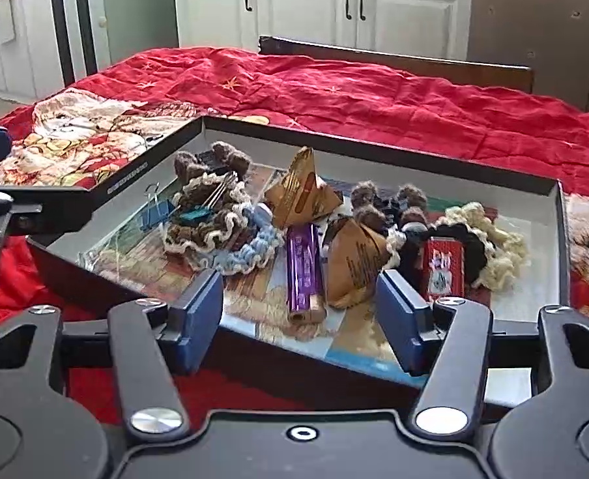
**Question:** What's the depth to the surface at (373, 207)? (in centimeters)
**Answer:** 31.7 centimeters from the camera.

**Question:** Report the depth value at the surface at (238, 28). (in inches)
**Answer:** Roughly 76.5 inches from the viewpoint.

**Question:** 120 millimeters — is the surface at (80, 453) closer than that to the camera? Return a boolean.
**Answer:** true

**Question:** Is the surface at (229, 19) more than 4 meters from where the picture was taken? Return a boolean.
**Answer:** false

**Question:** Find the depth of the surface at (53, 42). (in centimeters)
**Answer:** It's about 221.6 centimeters away.

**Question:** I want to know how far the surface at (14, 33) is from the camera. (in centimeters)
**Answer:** Approximately 237.2 centimeters.

